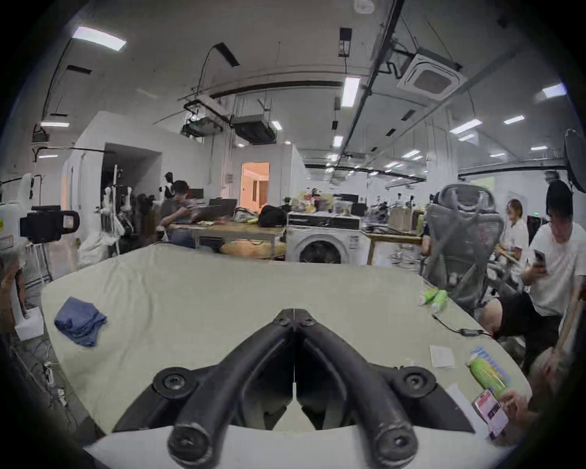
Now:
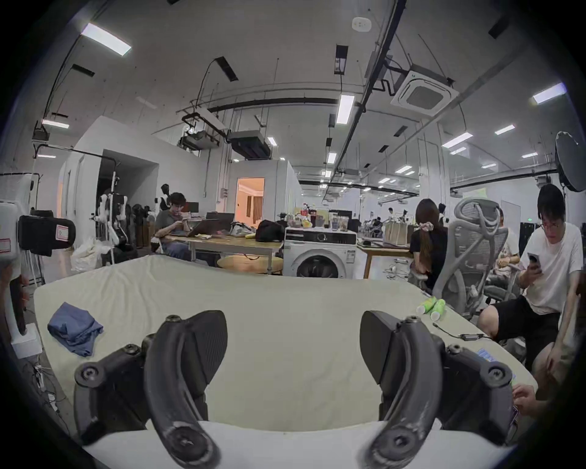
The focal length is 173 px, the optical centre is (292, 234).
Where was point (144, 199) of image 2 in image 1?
[148, 188]
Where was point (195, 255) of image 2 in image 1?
[199, 241]
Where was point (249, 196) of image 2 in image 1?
[255, 181]
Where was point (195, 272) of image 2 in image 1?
[197, 260]
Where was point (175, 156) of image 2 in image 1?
[178, 144]
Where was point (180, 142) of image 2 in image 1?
[183, 129]
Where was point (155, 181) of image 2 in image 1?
[159, 170]
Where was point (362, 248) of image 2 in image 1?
[365, 233]
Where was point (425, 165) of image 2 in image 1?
[433, 150]
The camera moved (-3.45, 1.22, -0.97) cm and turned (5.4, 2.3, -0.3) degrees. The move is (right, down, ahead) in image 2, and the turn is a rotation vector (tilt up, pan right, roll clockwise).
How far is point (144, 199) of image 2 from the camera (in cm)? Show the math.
In image 1: (148, 188)
Lens distortion: too large to triangulate
Depth by eye: about 381.9 cm
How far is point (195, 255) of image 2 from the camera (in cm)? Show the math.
In image 1: (199, 241)
Lens distortion: too large to triangulate
Depth by eye: about 152.4 cm
